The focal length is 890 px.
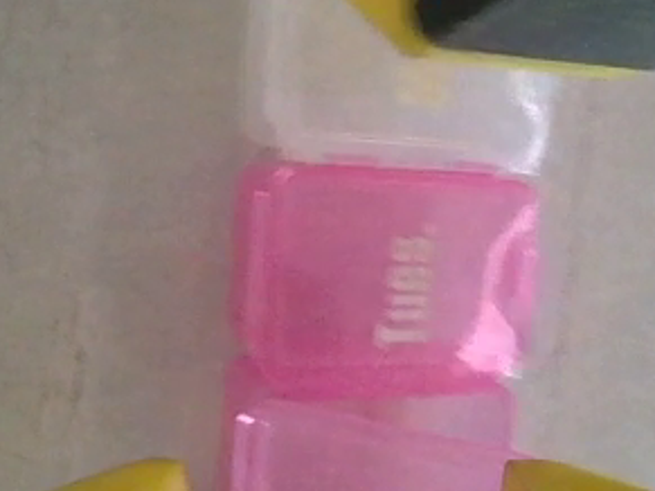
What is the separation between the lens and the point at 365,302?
115 mm

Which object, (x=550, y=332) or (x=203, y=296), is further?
(x=550, y=332)

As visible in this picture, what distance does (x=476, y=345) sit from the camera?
12.2cm

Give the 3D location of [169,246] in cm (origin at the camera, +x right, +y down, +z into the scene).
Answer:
(-2.3, 0.0, 12.9)

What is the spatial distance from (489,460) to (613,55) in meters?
0.073

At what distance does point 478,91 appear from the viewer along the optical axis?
11.6cm

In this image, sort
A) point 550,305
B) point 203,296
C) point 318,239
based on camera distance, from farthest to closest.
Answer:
1. point 550,305
2. point 203,296
3. point 318,239

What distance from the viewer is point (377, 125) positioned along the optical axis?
4.39 inches

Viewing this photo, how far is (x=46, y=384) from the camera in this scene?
4.96 inches

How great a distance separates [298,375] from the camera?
11.4 centimetres

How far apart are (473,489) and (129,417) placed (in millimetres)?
52

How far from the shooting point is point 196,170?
0.128m

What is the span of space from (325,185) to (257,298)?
1.6cm

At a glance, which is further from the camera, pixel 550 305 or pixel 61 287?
pixel 550 305

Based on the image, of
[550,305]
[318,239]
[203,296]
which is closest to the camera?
[318,239]

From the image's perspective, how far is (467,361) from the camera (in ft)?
0.401

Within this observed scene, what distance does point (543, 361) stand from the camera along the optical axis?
6.07 inches

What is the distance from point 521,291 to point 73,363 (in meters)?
0.064

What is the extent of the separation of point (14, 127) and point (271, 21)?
39 millimetres

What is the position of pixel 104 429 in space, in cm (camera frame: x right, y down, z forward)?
(-3.2, 2.6, 13.0)

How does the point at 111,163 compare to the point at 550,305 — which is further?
the point at 550,305

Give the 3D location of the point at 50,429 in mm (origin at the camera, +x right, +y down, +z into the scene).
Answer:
(-39, 26, 127)
